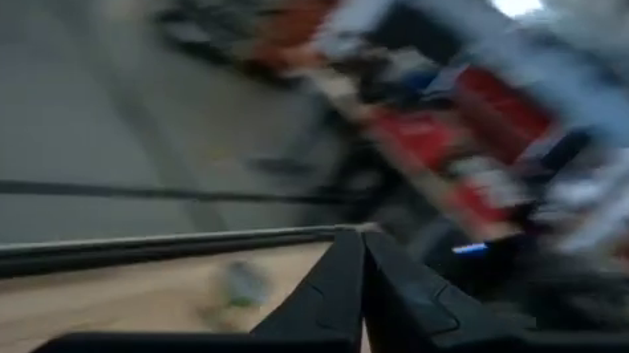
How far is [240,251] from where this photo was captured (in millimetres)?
648

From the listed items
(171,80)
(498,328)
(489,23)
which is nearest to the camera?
(498,328)

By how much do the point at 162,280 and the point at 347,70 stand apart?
3.00 meters

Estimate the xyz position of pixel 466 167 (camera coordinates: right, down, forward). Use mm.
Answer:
(873, -50, 2442)

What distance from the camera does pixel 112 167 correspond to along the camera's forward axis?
6.960 ft

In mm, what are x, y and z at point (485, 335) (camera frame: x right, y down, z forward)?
(22, 21, 55)

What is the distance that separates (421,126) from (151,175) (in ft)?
5.08

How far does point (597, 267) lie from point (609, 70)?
7.239ft

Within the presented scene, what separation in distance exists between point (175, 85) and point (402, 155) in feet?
6.24

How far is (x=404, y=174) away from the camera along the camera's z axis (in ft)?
10.11

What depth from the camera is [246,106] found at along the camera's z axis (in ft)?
13.16

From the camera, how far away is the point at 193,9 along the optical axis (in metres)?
4.25

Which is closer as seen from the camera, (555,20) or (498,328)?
(498,328)

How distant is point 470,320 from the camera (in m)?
0.06

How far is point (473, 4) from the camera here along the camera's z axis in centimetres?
388.2

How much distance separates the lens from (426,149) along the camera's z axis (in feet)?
8.31

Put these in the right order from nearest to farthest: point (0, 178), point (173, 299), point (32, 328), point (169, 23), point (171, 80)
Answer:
1. point (32, 328)
2. point (173, 299)
3. point (0, 178)
4. point (171, 80)
5. point (169, 23)

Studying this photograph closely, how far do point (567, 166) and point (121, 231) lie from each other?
11.110ft

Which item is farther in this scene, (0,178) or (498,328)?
(0,178)

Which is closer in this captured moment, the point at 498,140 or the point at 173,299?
the point at 173,299

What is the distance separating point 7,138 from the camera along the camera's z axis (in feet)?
6.03

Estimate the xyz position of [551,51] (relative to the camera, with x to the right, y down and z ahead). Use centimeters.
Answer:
(204.9, -108.5, 363.8)

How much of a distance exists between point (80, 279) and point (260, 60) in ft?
15.00
